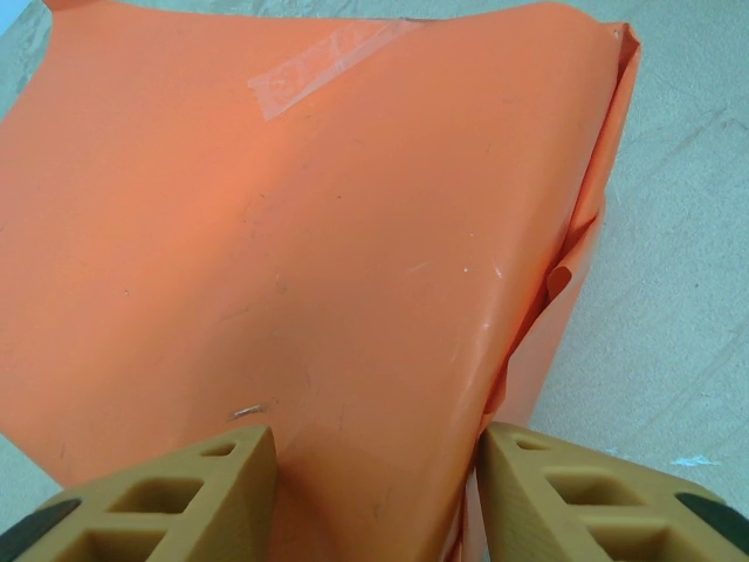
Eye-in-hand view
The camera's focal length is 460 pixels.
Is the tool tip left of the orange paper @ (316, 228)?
No
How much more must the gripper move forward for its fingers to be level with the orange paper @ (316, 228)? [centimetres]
3.1 centimetres.
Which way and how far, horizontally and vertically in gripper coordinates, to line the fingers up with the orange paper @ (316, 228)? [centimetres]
Left 1.3 centimetres; up 3.6 centimetres.
